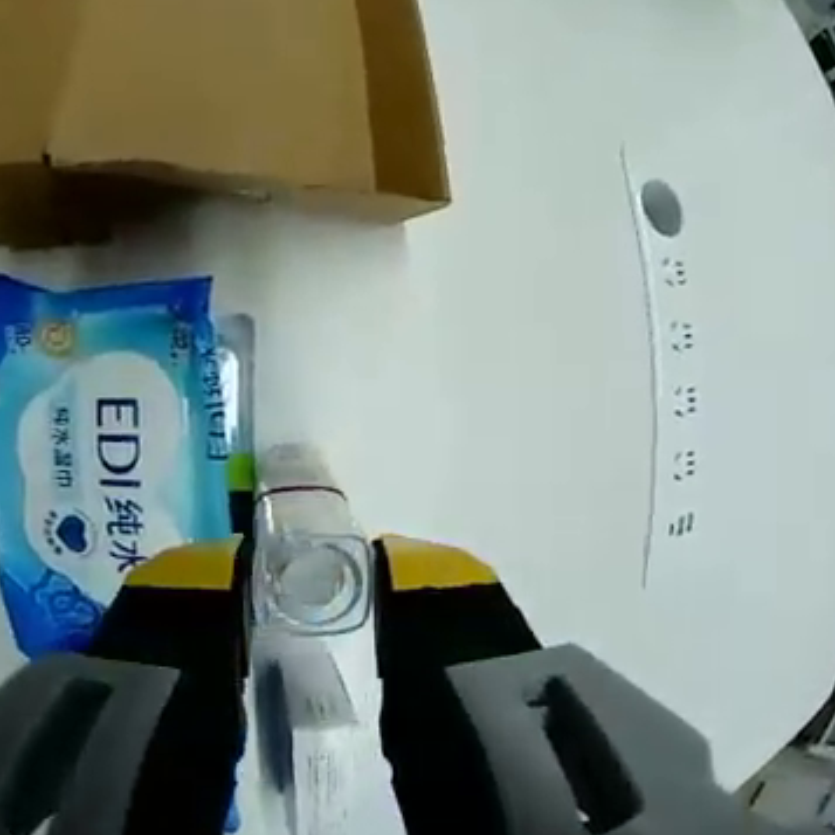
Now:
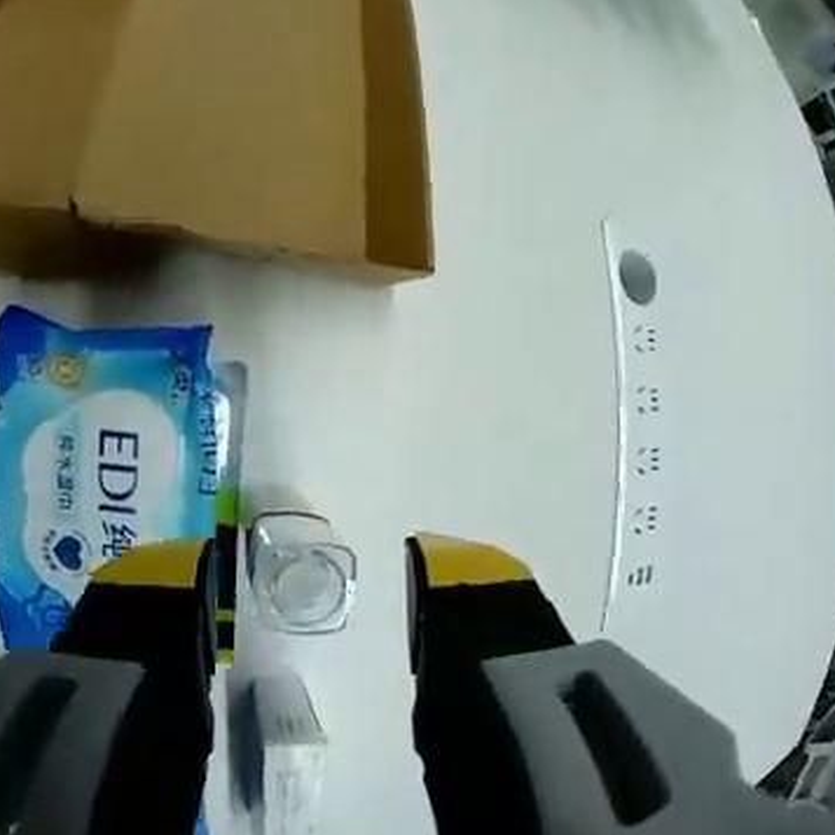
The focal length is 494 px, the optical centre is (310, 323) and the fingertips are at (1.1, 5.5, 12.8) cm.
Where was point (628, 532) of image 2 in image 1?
[667, 478]
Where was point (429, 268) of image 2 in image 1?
[444, 199]
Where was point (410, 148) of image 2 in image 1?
[413, 77]
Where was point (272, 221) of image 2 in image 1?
[267, 155]
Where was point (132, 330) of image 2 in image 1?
[124, 288]
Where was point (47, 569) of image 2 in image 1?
[52, 553]
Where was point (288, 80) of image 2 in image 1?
[275, 16]
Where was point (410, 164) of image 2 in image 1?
[414, 93]
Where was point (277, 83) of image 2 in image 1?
[262, 19]
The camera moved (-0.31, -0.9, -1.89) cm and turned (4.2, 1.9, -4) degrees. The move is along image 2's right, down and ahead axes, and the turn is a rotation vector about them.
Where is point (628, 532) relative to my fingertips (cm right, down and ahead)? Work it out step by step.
Same point in image 1: (667, 478)
Lens distortion: too large to triangulate
Depth by eye ≈ 25.9 cm
Right of the camera ≈ 21.3 cm
Down from the camera ≈ 14.0 cm
Offset = (right, down, depth) - fingertips = (21.3, 14.0, 25.9) - (1.1, 5.5, 12.8) = (20.2, 8.5, 13.1) cm
Would the fingertips close on that exact spot? no
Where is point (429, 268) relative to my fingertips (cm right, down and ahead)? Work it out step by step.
Same point in image 1: (444, 199)
Lens distortion: too large to triangulate
Depth by eye ≈ 22.5 cm
Right of the camera = (x - centre x) × depth / focal length = (429 - 310) × 22.5 / 494 = 5.4 cm
Down from the camera = (y - centre y) × depth / focal length = (268 - 323) × 22.5 / 494 = -2.5 cm
Offset = (right, down, depth) - fingertips = (5.4, -2.5, 22.5) - (1.1, 5.5, 12.8) = (4.3, -8.0, 9.7) cm
Would the fingertips close on that exact spot? no
